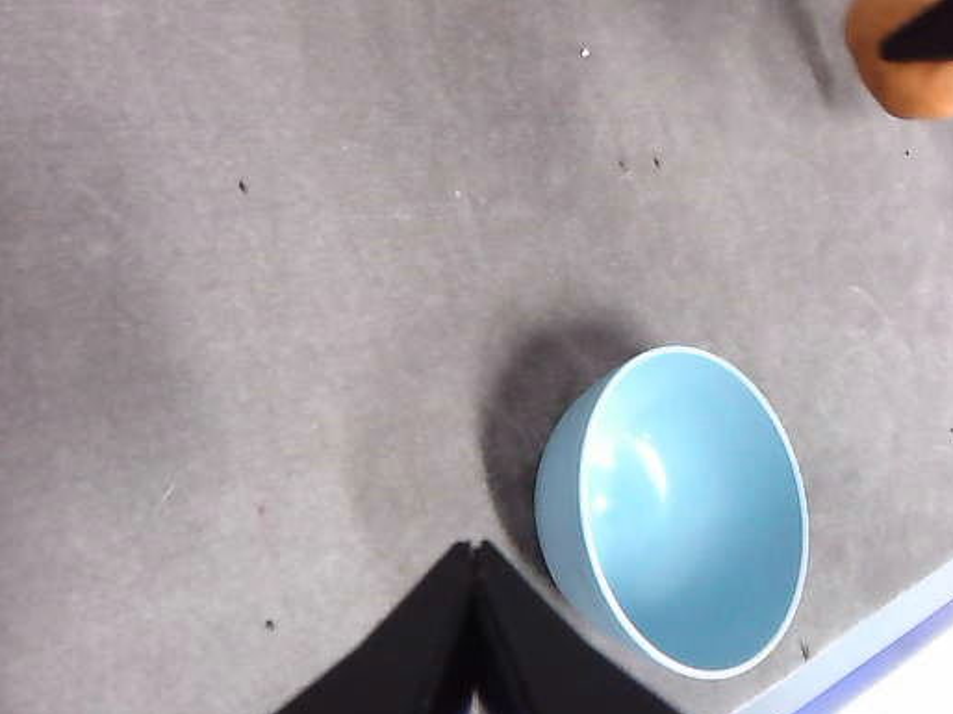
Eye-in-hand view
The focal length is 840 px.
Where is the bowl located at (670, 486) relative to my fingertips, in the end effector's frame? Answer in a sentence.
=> Shift 85 millimetres to the right, 92 millimetres down and 222 millimetres forward.
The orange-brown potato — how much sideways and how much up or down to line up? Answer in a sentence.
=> The in-plane displacement between the gripper axis and the orange-brown potato amounts to 222 millimetres to the right and 69 millimetres up.
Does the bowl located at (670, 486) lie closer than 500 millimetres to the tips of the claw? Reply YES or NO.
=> YES
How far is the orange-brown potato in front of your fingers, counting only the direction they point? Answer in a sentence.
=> For the fingertips to be even with the orange-brown potato, the arm must advance 356 millimetres.
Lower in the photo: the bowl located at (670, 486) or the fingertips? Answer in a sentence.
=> The fingertips are lower in the photo.
